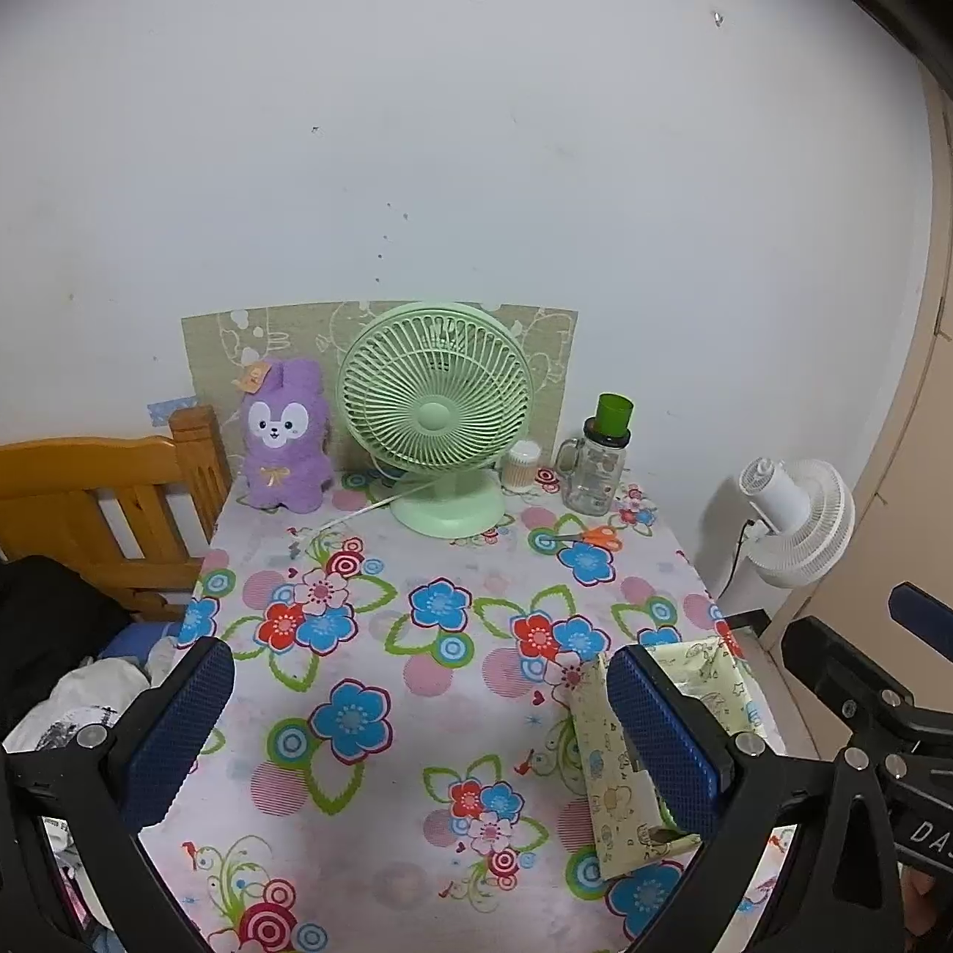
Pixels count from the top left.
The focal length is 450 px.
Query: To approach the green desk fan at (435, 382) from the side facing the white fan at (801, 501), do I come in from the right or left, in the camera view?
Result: Right.
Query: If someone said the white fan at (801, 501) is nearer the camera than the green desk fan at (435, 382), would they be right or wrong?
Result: Wrong.
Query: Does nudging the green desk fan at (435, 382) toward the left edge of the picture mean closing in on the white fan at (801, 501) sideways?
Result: No.
